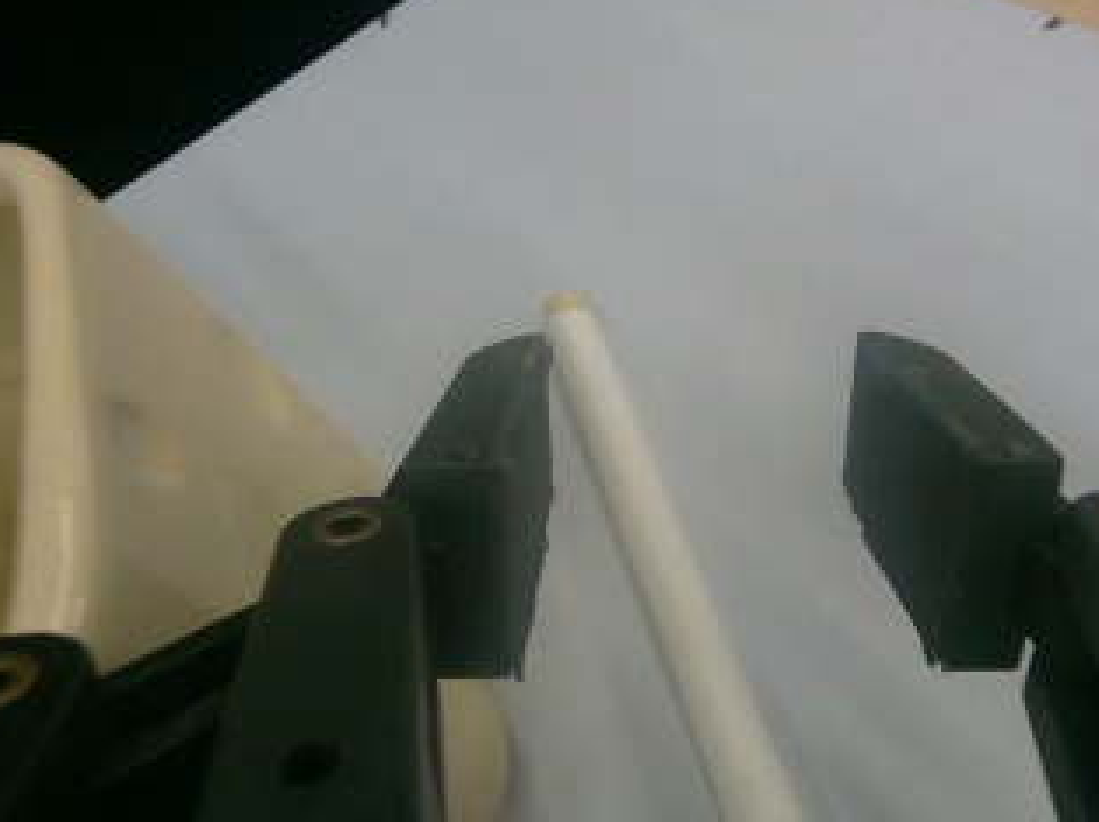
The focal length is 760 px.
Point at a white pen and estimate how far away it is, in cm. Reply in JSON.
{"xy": [649, 561], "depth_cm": 16.2}
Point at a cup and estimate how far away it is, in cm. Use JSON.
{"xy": [96, 456], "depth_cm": 6.2}
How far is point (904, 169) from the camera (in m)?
0.209
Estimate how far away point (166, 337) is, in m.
0.086
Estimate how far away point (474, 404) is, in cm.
8.6
